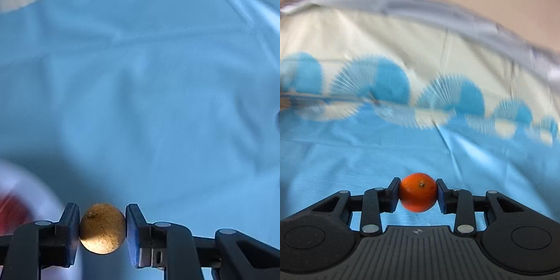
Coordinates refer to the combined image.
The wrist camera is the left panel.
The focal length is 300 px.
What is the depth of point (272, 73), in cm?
35.4
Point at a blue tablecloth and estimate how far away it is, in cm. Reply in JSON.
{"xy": [133, 79], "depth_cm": 33.5}
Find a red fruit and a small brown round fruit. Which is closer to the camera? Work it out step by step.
Red fruit: pixel (3, 212), depth ≈ 23.4 cm
Small brown round fruit: pixel (103, 228), depth ≈ 13.0 cm
Depths: 13.0 < 23.4
Closer: small brown round fruit
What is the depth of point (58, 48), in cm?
35.4
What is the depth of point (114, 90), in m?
0.326
